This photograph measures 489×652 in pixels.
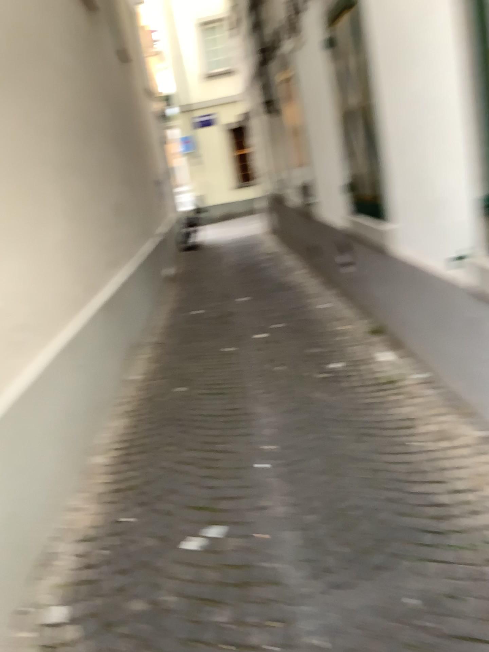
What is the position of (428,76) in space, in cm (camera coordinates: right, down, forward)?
(87, -117, 261)

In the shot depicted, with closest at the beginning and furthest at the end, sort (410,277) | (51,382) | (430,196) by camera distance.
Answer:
1. (51,382)
2. (430,196)
3. (410,277)

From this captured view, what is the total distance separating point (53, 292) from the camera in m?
3.09

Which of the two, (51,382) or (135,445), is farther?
(135,445)

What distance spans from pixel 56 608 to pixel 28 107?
2615 millimetres

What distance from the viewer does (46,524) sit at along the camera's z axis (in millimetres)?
2316

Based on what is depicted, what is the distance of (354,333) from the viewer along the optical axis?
4492 millimetres

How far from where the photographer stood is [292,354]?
4340 millimetres

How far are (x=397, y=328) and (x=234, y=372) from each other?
1285mm

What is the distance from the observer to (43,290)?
293 centimetres

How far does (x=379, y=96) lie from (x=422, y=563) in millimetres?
2760

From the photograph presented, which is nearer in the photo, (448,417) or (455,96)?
(455,96)

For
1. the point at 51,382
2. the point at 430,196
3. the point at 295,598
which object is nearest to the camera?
the point at 295,598

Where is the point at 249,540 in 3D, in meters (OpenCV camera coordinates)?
(0.02, 0.90, 2.29)

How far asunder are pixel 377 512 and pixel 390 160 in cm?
235

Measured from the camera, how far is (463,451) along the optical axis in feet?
8.32

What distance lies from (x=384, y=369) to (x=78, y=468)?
201 centimetres

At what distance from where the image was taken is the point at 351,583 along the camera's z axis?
6.42 ft

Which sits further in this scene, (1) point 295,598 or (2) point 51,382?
(2) point 51,382

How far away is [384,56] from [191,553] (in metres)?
2.84

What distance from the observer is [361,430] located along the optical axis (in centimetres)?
295

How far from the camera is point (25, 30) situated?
125 inches

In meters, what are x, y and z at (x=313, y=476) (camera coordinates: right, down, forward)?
(0.33, 0.73, 2.64)
